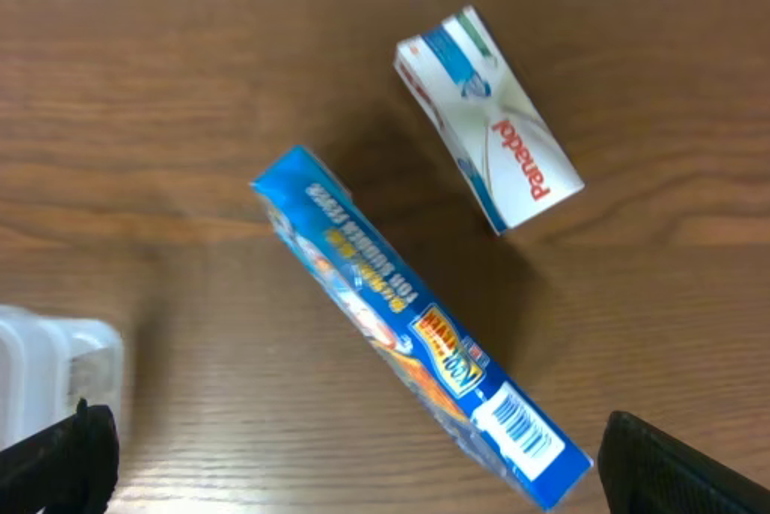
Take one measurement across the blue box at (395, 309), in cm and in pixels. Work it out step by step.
Real size ≈ 16.4 cm
Edge pixels: (269, 170), (563, 495)
Size in the image = √((563 - 269)² + (495 - 170)²) = 438 px
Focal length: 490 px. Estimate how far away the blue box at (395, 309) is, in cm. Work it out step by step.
Distance from the camera = focal length · real size / size in the image = 490 · 16.4 / 438 = 18.3 cm
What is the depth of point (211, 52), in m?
0.30
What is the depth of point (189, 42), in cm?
29.7
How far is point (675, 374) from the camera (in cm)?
28.6
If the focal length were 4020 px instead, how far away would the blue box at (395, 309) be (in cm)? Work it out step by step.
Distance from the camera = focal length · real size / size in the image = 4020 · 16.4 / 438 = 150.5 cm
